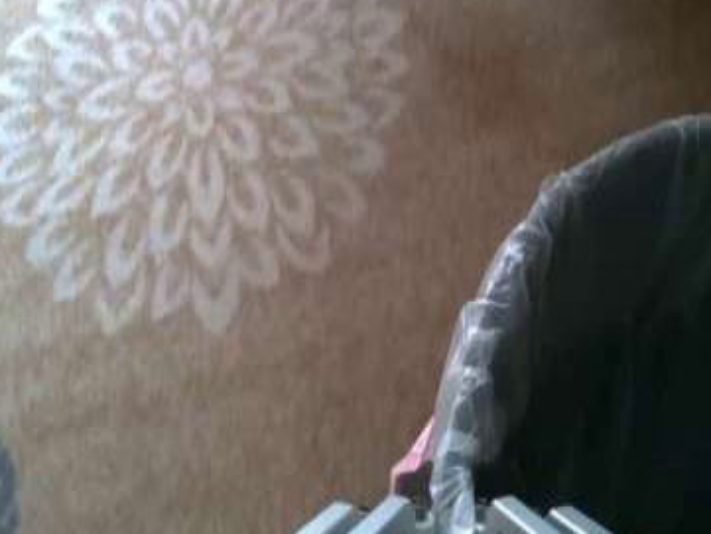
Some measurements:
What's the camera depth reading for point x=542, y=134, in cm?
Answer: 62.7
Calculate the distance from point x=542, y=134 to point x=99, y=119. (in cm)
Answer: 48.4
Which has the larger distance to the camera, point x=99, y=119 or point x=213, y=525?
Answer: point x=99, y=119
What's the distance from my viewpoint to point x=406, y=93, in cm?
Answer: 68.4
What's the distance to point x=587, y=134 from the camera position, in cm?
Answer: 62.7
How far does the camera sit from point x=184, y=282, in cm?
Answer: 64.6
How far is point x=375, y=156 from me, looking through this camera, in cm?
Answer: 66.3
